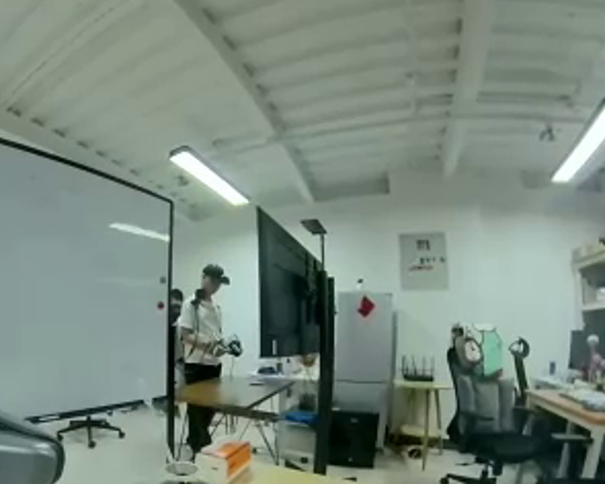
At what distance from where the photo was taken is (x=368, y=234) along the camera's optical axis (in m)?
3.710

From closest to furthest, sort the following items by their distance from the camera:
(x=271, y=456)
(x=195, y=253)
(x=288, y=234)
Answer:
(x=288, y=234) < (x=271, y=456) < (x=195, y=253)

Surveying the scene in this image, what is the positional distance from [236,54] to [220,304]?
2.905 m

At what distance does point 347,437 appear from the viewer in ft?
7.825

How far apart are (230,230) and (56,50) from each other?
2996mm

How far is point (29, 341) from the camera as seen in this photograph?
2.088 ft

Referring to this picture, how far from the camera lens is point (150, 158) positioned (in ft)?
10.146

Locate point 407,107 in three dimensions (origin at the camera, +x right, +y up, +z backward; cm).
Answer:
(92.3, 114.9, -279.5)

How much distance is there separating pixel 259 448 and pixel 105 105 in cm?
335.9

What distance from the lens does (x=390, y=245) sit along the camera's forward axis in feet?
11.817

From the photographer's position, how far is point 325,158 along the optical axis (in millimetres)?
3574

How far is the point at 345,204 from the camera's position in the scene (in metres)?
3.903

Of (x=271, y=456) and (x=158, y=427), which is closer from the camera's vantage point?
(x=271, y=456)

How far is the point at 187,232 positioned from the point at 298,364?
2746 mm

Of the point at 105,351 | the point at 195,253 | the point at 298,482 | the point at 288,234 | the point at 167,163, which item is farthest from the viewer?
the point at 195,253

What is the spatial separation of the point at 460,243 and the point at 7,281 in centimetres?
376.8

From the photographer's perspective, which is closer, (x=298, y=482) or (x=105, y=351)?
(x=298, y=482)

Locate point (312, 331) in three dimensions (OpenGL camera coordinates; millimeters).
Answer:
(78, -529, -1867)

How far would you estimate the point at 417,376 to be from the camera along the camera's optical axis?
2.985 metres

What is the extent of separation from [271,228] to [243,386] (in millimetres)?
1172

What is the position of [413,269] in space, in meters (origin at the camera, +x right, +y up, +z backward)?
(1.181, -0.260, -3.453)

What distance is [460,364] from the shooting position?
2.132m

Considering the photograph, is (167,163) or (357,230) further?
(357,230)
